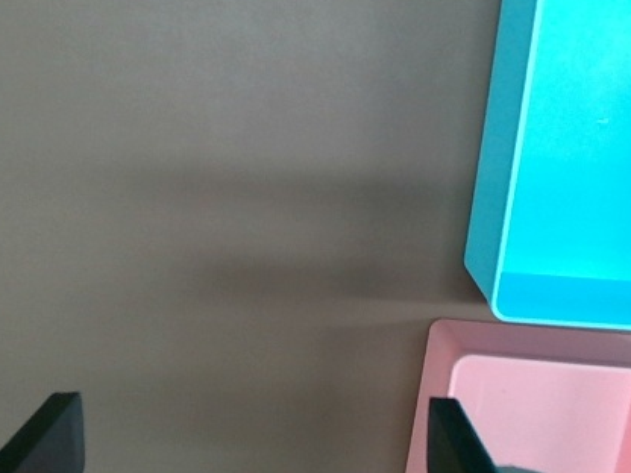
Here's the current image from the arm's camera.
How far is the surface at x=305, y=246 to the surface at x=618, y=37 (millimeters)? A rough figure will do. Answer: 343 mm
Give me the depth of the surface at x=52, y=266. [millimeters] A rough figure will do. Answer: 540 mm
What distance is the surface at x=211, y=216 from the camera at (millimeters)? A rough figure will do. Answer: 540 mm
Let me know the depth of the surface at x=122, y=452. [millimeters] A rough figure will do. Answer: 592 mm
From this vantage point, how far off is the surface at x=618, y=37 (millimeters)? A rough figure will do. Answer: 525 mm
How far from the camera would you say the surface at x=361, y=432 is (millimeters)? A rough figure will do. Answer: 606 mm
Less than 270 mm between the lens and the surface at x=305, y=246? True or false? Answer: False
